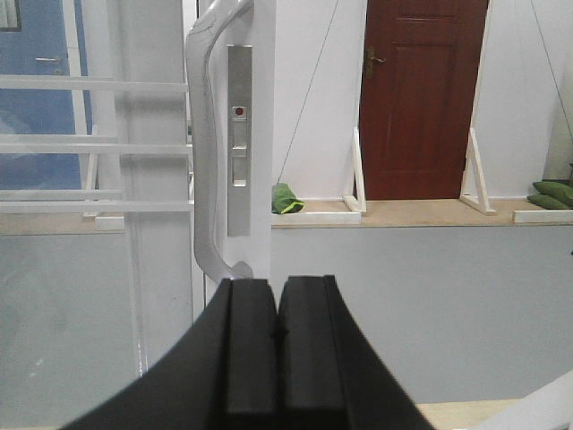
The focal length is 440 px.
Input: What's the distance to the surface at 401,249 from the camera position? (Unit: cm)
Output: That's 253.2 centimeters.
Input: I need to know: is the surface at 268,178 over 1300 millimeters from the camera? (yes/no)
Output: no
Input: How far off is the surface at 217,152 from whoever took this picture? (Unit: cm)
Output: About 45.2 centimeters.
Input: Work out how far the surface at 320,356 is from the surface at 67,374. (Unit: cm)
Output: Roughly 60.5 centimeters.
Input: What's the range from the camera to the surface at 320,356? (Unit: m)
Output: It's roughly 0.083 meters from the lens.
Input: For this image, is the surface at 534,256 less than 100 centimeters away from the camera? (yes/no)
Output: no
